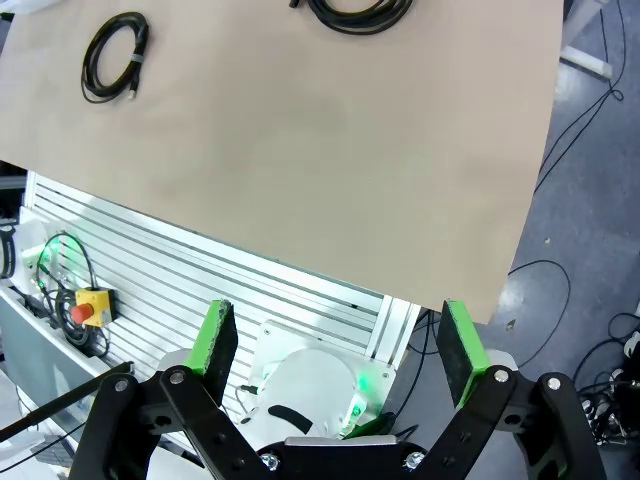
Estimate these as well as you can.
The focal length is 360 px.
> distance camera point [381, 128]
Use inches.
~14.9 inches
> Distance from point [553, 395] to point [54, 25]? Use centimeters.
~91.8 centimeters
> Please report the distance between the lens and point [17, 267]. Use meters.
~0.668 meters
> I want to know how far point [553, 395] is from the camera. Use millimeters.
~84 millimeters
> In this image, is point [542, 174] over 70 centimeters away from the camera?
Yes
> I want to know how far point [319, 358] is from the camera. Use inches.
~22.3 inches
